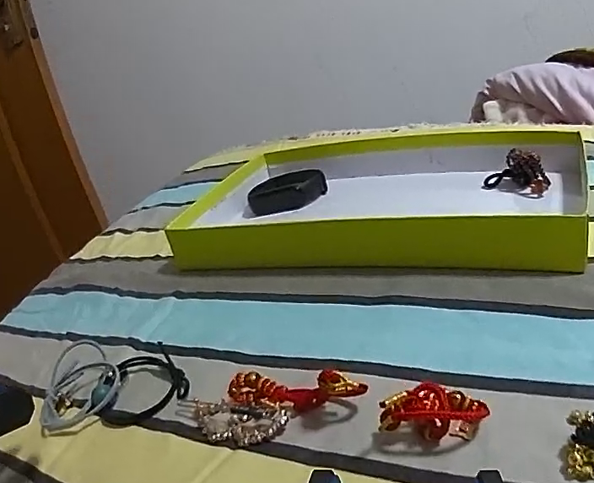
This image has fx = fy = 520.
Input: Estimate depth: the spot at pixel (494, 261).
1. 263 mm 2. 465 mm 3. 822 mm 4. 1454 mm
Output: 1
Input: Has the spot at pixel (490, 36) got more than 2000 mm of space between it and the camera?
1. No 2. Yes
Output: 1
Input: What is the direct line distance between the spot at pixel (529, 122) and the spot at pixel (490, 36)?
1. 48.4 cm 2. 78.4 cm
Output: 2
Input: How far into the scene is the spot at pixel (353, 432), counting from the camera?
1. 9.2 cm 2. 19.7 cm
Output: 2
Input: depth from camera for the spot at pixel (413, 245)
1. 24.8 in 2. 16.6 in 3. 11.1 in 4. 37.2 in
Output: 3
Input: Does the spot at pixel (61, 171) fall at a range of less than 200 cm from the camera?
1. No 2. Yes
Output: 2
